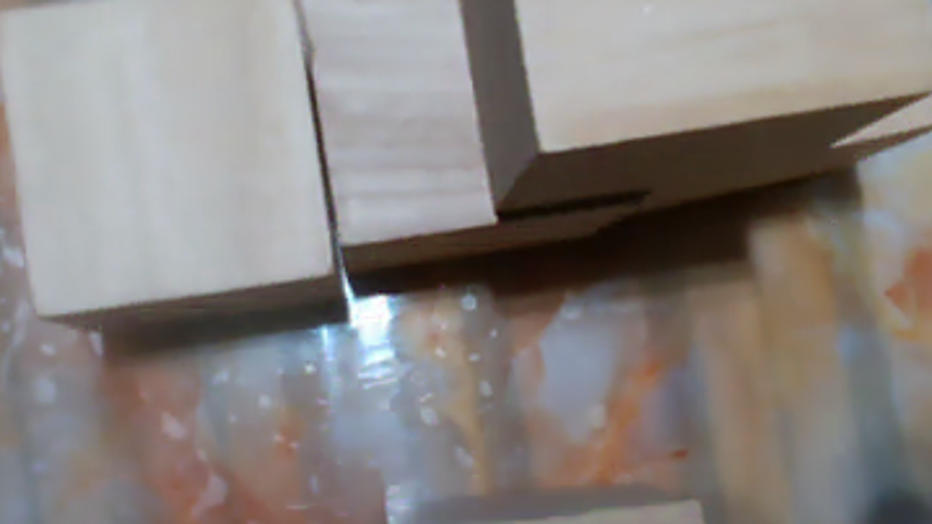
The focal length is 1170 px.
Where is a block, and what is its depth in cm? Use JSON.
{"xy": [157, 81], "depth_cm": 22.8}
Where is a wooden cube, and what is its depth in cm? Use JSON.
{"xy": [704, 29], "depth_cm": 17.4}
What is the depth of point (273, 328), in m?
0.28
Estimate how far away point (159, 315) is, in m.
0.25
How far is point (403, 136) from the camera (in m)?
0.23
